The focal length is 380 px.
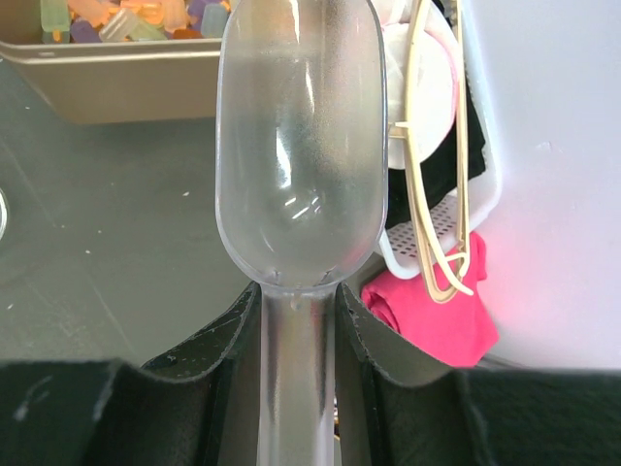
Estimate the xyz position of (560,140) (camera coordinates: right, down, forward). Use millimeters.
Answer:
(317, -122, 477)

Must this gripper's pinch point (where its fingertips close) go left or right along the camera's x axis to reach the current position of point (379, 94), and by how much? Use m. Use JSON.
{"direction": "right", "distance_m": 0.028}

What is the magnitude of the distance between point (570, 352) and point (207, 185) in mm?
620

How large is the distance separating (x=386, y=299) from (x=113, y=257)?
0.33 m

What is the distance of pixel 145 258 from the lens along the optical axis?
374mm

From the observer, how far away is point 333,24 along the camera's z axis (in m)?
0.13

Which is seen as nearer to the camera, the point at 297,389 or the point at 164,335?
the point at 297,389

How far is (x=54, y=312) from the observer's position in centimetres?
33.3

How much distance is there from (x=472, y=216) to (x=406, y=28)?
257mm

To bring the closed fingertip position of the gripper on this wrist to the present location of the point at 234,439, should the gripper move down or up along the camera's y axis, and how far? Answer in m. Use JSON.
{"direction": "down", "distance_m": 0.019}

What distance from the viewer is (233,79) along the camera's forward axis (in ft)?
0.41

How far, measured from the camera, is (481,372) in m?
0.03

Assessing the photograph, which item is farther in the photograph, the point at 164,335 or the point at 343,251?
the point at 164,335

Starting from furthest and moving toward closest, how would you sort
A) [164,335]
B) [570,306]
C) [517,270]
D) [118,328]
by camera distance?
1. [517,270]
2. [570,306]
3. [164,335]
4. [118,328]

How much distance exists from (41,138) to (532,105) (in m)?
0.55

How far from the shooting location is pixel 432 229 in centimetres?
43.0

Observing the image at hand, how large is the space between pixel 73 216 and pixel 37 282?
0.06 metres

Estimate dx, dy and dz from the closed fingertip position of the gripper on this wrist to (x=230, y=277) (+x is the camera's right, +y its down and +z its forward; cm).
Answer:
(-8.6, 2.6, 27.9)

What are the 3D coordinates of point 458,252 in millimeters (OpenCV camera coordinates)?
(190, 21, 487)

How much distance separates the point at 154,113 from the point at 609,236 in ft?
1.80

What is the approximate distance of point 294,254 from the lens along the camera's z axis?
12.7 cm

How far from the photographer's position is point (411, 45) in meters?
0.41

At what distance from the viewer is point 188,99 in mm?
233

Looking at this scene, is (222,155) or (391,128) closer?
(222,155)

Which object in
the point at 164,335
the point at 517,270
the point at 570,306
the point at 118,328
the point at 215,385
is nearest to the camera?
the point at 215,385

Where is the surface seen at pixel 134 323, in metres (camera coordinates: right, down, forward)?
(-0.173, 0.086, 0.371)

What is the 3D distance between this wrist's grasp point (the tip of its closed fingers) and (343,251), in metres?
0.03
